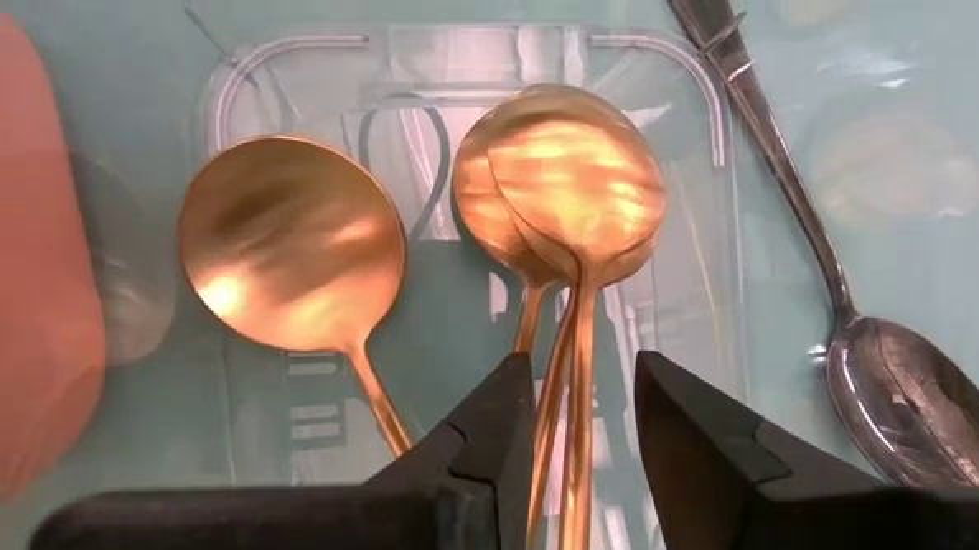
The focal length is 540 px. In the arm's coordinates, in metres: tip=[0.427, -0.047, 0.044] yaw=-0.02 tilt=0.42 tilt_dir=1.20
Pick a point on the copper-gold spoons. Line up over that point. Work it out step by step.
Copper-gold spoons: at (559, 172)
Where the gripper would land: (535, 365)
Error right in the image ≈ 0.002 m
Error up in the image ≈ 0.050 m
Image right, in the arm's axes = (cos(yaw), sin(yaw)) = (cos(-0.02), sin(-0.02)) = (1.000, -0.020)
Image up, in the arm's axes = (-sin(yaw), cos(yaw)) = (0.020, 1.000)
Move = error right × image right + error up × image up = 0.002 × (1.000, -0.020) + 0.050 × (0.020, 1.000) = (0.003, 0.050) m
Target = tip + move = (0.427, -0.047) + (0.003, 0.050) = (0.430, 0.003) m
Length of the move = √(0.003² + 0.050²) = 0.050 m
Already lined up (within 0.02 m)? 0.050 ≥ 0.02, so no
